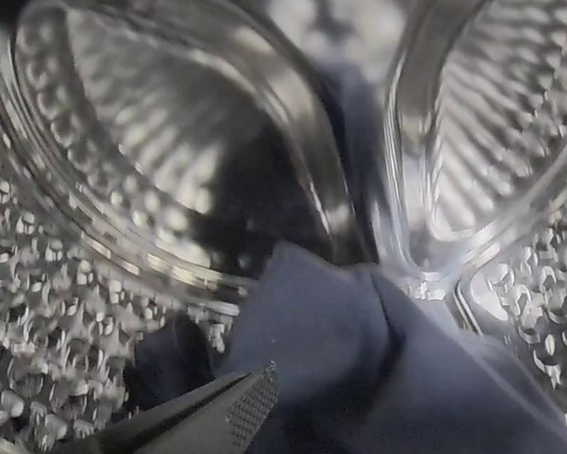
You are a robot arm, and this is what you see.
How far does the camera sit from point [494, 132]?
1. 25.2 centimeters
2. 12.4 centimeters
1
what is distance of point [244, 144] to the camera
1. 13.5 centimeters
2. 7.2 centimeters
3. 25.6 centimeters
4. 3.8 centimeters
3
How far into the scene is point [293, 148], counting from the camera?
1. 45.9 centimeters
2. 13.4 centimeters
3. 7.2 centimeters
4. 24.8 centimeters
4
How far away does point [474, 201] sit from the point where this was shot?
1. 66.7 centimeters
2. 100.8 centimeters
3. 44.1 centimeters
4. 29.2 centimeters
4
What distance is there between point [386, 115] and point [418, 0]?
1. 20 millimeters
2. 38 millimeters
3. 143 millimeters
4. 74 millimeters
4
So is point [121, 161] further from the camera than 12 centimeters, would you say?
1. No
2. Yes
2
